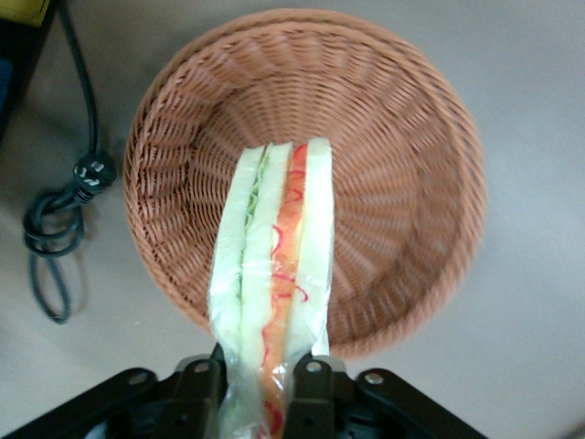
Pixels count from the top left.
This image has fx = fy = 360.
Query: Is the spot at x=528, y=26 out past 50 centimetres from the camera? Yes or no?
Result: no
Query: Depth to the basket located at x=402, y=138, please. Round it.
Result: 29 centimetres
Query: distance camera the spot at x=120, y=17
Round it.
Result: 31 centimetres
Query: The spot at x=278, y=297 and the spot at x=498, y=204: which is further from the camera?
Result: the spot at x=498, y=204
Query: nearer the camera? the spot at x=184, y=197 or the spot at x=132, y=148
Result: the spot at x=132, y=148
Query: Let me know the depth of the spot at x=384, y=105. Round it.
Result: 29 centimetres
